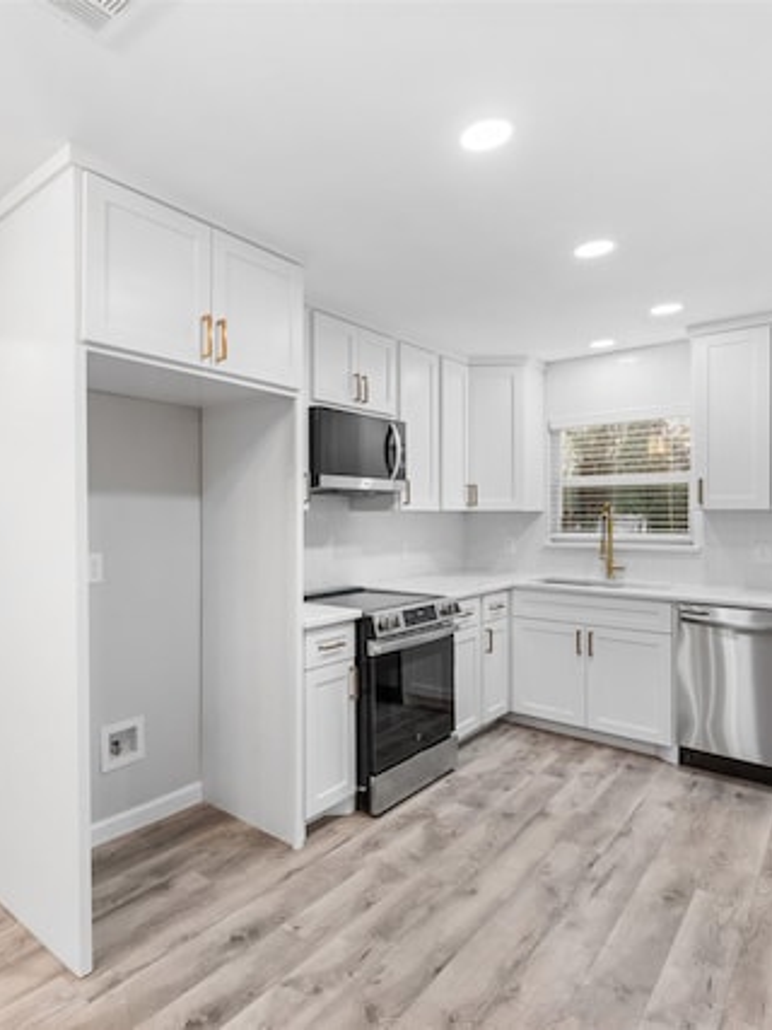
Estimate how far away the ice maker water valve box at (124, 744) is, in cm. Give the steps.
Opposite edges: (142, 716), (100, 770)
True size ≈ 29.8 cm
Size in the image = √((142 − 100)² + (770 − 716)²) = 68 px
Focal length ≈ 680 px
Distance from the camera = focal length × true size / size in the image = 680 × 29.8 / 68 = 298.0 cm
